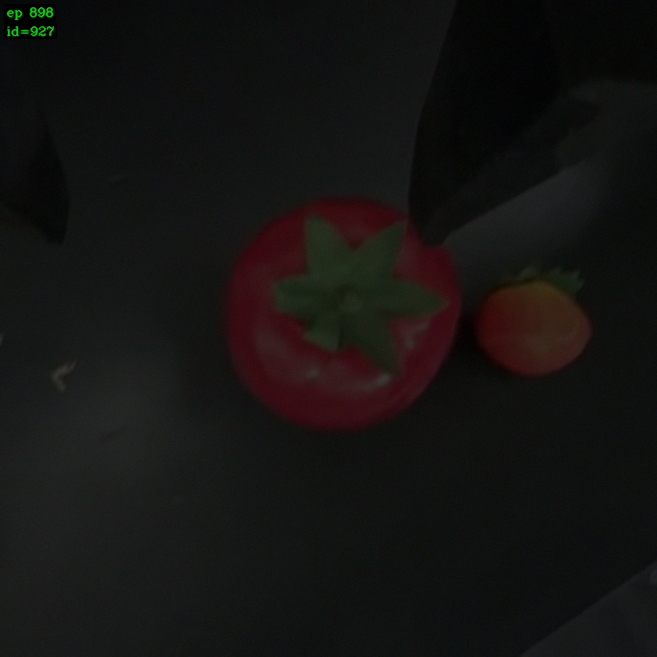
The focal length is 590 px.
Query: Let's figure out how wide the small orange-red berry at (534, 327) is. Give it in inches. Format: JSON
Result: {"value_in": 1.3}
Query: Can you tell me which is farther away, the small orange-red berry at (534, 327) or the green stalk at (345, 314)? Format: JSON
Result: {"value": "small orange-red berry"}
